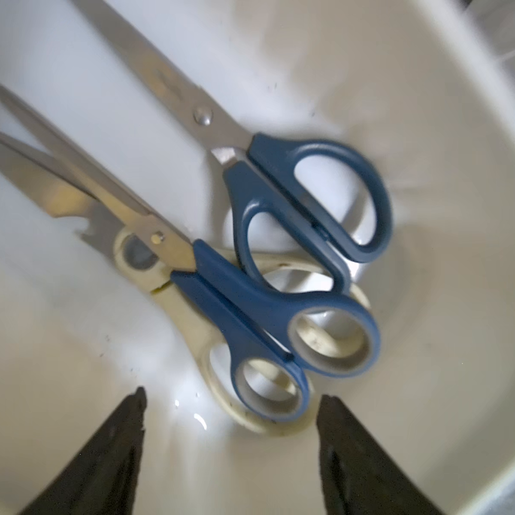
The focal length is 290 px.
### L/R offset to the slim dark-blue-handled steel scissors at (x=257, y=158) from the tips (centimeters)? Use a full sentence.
The sideways correction needed to align the end effector with the slim dark-blue-handled steel scissors at (x=257, y=158) is 1.2 cm right.

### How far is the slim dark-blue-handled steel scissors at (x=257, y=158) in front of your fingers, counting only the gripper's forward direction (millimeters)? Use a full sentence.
Counting only the direction the gripper points, the slim dark-blue-handled steel scissors at (x=257, y=158) is ahead of the jaw tips by 55 mm.

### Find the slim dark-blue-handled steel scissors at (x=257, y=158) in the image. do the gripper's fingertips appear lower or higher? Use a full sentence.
In the image, the gripper's fingertips appear lower than the slim dark-blue-handled steel scissors at (x=257, y=158).

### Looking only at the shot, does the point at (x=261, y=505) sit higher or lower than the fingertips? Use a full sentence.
The point at (x=261, y=505) is lower in the shot.

